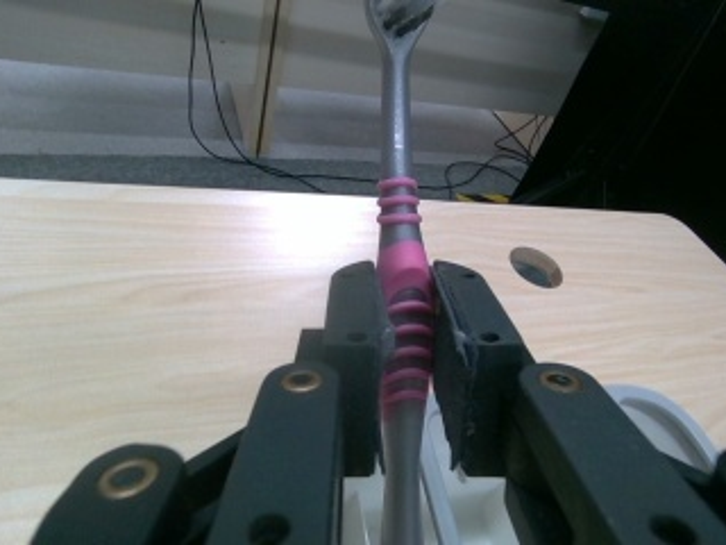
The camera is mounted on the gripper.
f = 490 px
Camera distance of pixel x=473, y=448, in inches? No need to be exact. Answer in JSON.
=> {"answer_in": 3}
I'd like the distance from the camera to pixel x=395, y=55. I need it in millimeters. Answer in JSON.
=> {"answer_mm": 141}
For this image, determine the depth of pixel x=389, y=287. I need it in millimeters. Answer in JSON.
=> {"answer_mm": 105}
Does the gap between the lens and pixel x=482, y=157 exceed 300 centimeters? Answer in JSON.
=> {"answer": false}
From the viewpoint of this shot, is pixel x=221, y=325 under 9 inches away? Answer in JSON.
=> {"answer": false}
